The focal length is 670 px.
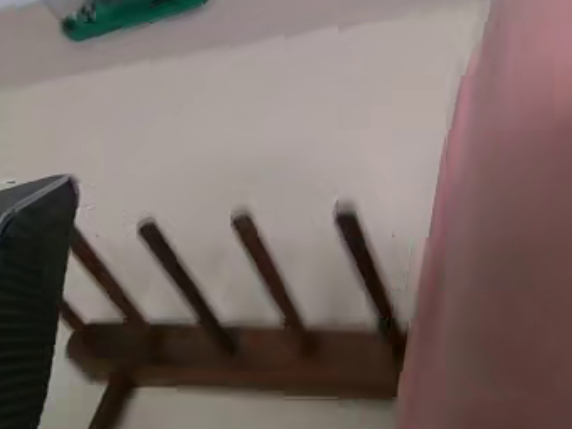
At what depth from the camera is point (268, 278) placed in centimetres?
22.9

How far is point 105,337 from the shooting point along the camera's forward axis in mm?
310

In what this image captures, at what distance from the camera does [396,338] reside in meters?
0.24

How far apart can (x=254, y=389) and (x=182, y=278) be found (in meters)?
0.07

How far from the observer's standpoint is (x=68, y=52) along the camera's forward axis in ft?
2.02

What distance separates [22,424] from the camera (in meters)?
0.07

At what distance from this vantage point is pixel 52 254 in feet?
0.29

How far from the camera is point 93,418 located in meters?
0.29

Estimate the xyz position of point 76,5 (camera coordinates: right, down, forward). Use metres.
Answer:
(-0.212, -0.210, 0.644)

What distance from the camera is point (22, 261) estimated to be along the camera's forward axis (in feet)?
0.25

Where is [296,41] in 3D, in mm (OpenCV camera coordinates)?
(7, -125, 477)

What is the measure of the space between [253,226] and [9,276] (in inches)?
5.48

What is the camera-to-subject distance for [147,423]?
0.29 meters

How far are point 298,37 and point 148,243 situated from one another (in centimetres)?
29.0

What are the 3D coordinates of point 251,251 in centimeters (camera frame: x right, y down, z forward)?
(-1.2, 1.2, 21.8)
